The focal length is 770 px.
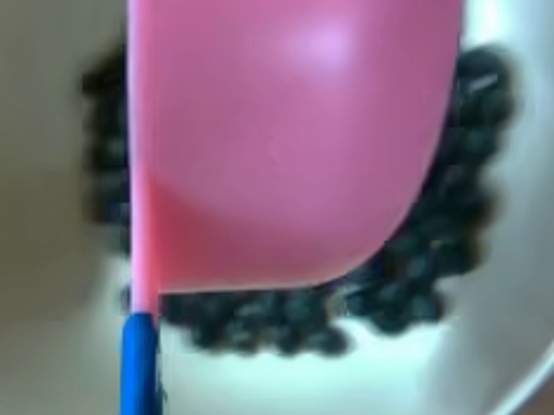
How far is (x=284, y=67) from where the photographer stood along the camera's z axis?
0.324ft

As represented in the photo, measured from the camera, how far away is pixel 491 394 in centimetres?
13.8

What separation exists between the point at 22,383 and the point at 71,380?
0.014 metres

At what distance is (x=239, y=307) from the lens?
0.686 feet

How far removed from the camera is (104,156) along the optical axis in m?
0.223

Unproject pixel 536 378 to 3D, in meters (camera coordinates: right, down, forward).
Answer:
(0.041, 0.028, 0.128)

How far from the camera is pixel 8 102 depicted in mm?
211

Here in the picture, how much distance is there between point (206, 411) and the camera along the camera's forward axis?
0.633 ft

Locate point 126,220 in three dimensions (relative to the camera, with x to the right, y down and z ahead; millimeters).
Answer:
(-45, 4, 221)

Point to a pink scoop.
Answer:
(288, 78)

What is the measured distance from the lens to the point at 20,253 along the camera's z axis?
0.208 metres

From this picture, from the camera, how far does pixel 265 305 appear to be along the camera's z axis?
0.207 meters
